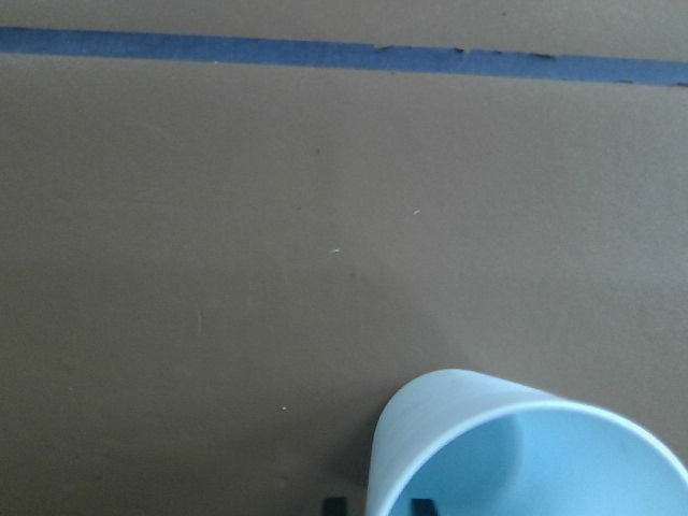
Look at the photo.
Depth check: is point (x=403, y=468) in front of point (x=253, y=68) from the camera's point of view?
[A] Yes
[B] No
A
point (x=510, y=267) further than 10 centimeters from cam
[A] No
[B] Yes
B
how far between point (x=22, y=283) and point (x=304, y=180)
[A] 6.3 centimeters
[B] 11.2 centimeters
B
Find the depth of point (x=605, y=188).
[A] 9.1 centimeters
[B] 6.3 centimeters
[C] 19.2 centimeters
[D] 13.2 centimeters
C
Point (x=22, y=283) is how far from the camera?
[A] 10.0 centimeters
[B] 34.4 centimeters
[C] 5.4 centimeters
[D] 18.5 centimeters
D
